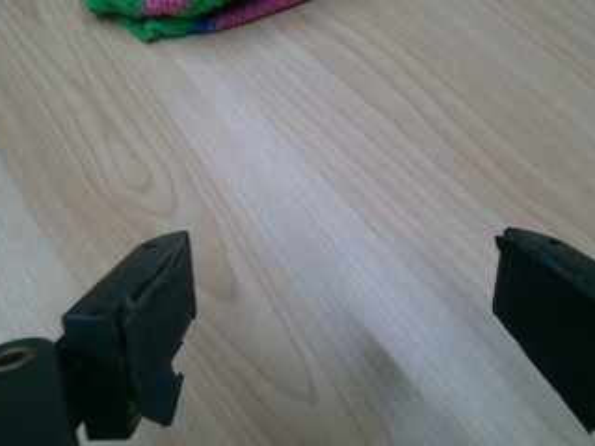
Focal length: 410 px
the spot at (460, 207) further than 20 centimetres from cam no
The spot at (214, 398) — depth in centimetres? 11.9 centimetres
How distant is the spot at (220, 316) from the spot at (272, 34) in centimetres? 13.7 centimetres
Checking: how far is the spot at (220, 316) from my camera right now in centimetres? 13.1 centimetres
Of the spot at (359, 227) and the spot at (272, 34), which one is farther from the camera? the spot at (272, 34)
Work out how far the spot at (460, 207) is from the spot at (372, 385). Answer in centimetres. 8.0 centimetres
